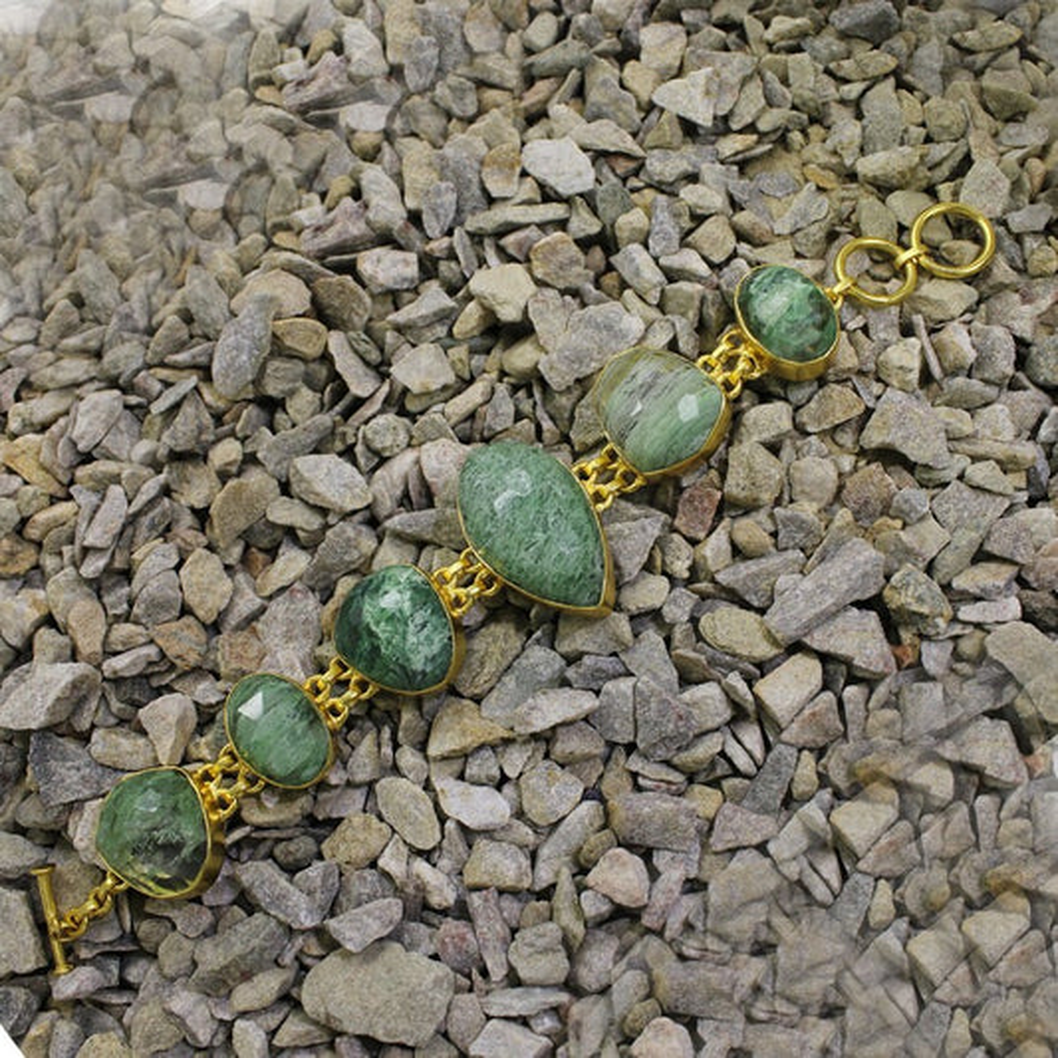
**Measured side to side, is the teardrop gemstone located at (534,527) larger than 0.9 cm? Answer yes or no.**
Yes

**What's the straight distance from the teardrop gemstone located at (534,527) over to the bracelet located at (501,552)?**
About 0.7 cm apart.

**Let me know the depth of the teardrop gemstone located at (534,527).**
It's 34.2 cm away.

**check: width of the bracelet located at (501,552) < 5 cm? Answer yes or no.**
Yes

